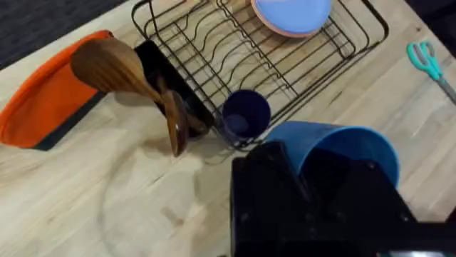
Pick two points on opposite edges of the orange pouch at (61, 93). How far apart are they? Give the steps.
Actual size ≈ 10.4 cm
Edge pixels: (37, 69), (83, 115)
Size in the image = sqrt((83 - 37)^2 + (115 - 69)^2) = 65 px
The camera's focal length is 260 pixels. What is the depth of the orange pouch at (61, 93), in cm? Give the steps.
Distance from the camera = focal length * actual size / size in the image = 260 * 10.4 / 65 = 41.6 cm
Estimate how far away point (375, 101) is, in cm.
58.1
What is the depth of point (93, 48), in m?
0.276
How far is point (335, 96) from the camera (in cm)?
56.6
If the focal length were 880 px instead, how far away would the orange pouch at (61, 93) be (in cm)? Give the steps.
Distance from the camera = focal length * actual size / size in the image = 880 * 10.4 / 65 = 140.8 cm
